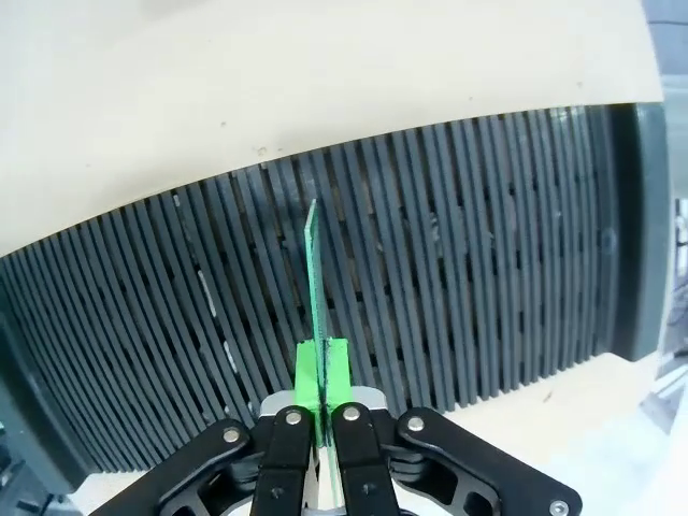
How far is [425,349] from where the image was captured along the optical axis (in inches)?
8.66

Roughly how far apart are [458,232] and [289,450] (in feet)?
0.479

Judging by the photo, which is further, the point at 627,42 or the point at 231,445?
the point at 627,42

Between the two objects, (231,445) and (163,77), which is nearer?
(231,445)

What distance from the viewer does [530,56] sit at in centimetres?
19.3

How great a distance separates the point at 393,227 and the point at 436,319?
0.059 meters

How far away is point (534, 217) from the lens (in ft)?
0.653

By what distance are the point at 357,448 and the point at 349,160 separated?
0.134 meters

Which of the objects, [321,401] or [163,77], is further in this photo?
[163,77]

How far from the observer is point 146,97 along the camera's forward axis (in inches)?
7.12

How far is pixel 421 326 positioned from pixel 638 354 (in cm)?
16.2

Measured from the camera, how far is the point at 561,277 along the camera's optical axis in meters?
0.214

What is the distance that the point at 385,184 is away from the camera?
18.7cm

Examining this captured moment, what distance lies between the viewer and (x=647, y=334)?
20.7cm

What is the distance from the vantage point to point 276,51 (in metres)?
0.182

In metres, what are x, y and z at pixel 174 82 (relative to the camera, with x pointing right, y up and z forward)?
(-0.094, 0.101, 0.181)

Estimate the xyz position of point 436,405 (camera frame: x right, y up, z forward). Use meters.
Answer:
(0.057, -0.088, 0.230)
